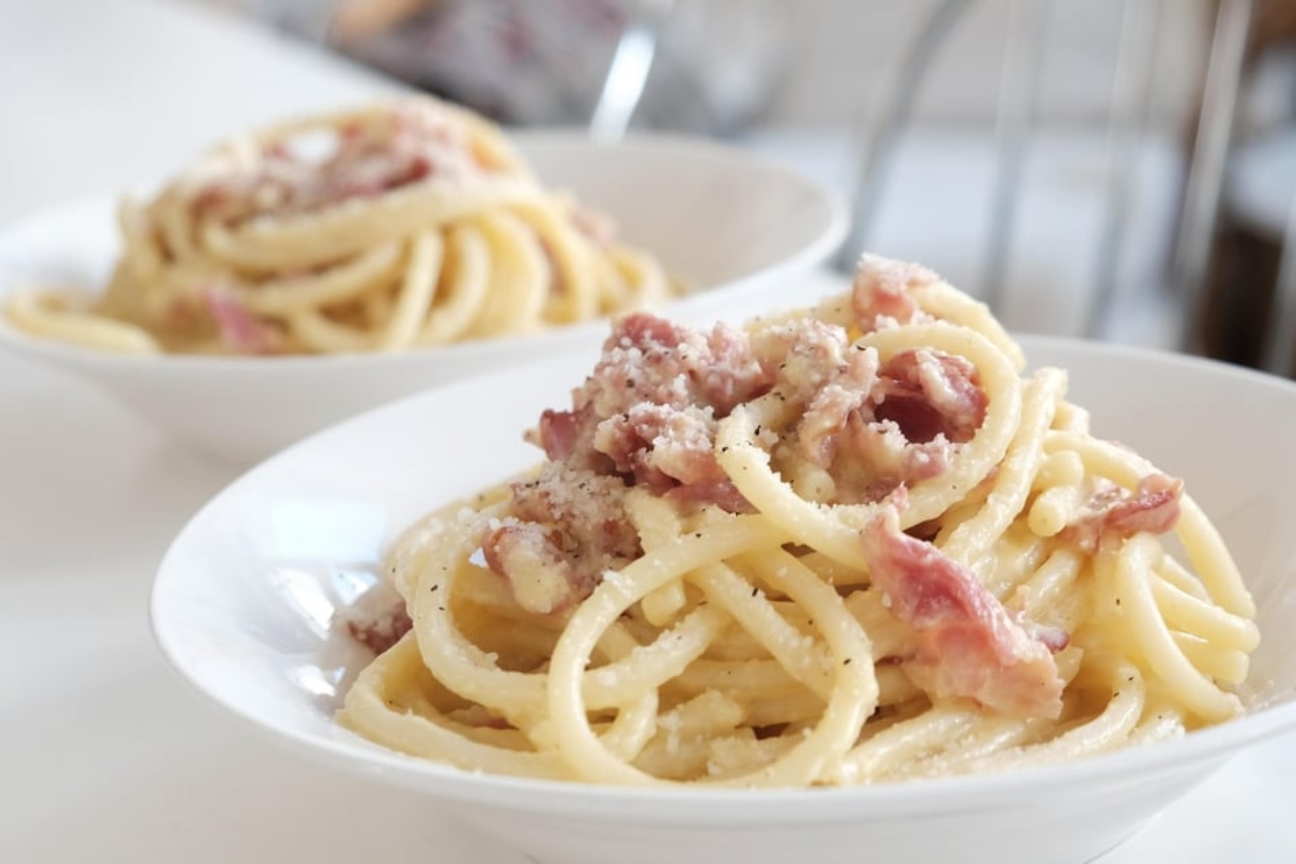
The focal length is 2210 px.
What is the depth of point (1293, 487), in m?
0.335
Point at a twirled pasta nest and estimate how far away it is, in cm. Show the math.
Pixel: (350, 244)
Edge pixels: (12, 299), (650, 255)
Size in pixels = √((650 - 12)² + (299 - 255)²) = 640 px
Actual size ≈ 14.1 cm
Distance = focal length × actual size / size in pixels = 2210 × 14.1 / 640 = 48.7 cm
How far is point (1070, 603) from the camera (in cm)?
32.1
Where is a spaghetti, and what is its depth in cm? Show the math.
Pixel: (810, 571)
Edge pixels: (353, 626), (1219, 537)
Size in pixels = √((1219 - 353)² + (626 - 537)²) = 871 px
Actual size ≈ 12.5 cm
Distance = focal length × actual size / size in pixels = 2210 × 12.5 / 871 = 31.7 cm
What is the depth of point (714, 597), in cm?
31.5
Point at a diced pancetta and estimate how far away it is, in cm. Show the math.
Pixel: (960, 627)
Edge pixels: (864, 529), (1047, 714)
Size in pixels = √((1047 - 864)² + (714 - 529)²) = 260 px
Actual size ≈ 3.5 cm
Distance = focal length × actual size / size in pixels = 2210 × 3.5 / 260 = 29.8 cm
